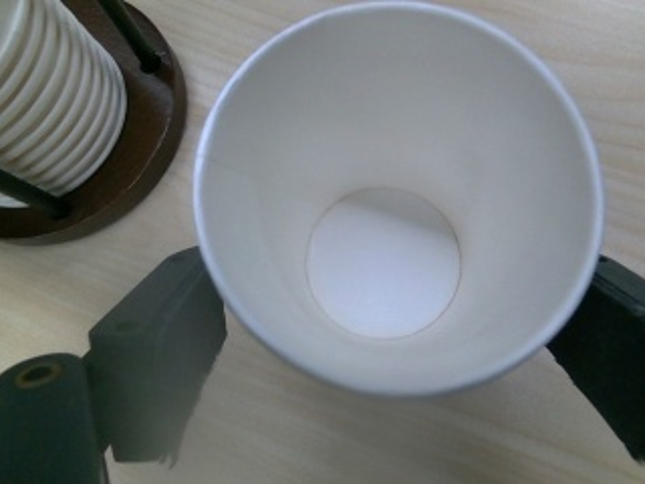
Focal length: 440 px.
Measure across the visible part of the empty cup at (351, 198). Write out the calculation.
Real size ≈ 6.4 cm
Edges: (194, 198), (601, 198)
Apparent size = 601 − 194 = 407 px
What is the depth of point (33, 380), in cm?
6.2
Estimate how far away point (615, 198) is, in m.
0.153
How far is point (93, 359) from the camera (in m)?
0.065
